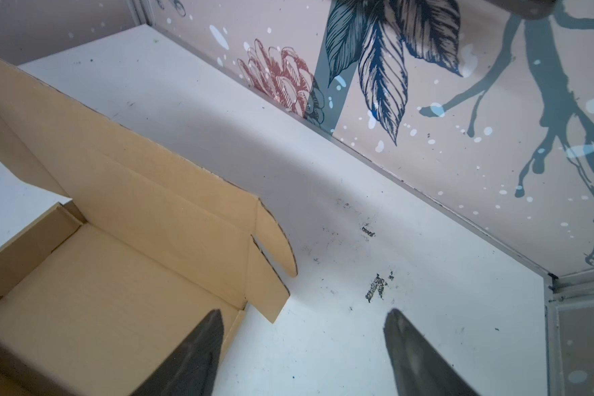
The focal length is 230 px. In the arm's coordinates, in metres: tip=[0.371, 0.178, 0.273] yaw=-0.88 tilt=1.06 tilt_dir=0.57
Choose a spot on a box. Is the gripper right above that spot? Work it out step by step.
Box: pixel (121, 287)
Where the gripper would land: (264, 341)
Offset right in the image: about -0.201 m
Offset up in the image: about 0.057 m
Image right, in the arm's axes = (cos(yaw), sin(yaw)) = (cos(-0.88), sin(-0.88)) = (0.637, -0.771)
Image up, in the arm's axes = (-sin(yaw), cos(yaw)) = (0.771, 0.637)
Move = offset right * image right + offset up * image up = -0.201 * (0.637, -0.771) + 0.057 * (0.771, 0.637) = (-0.084, 0.191) m
Goal = tip + move = (0.371, 0.178) + (-0.084, 0.191) = (0.287, 0.369) m
Distance to move = sqrt((-0.084)^2 + 0.191^2) = 0.209 m
Lined up (within 0.02 m)? 0.209 >= 0.02, so no
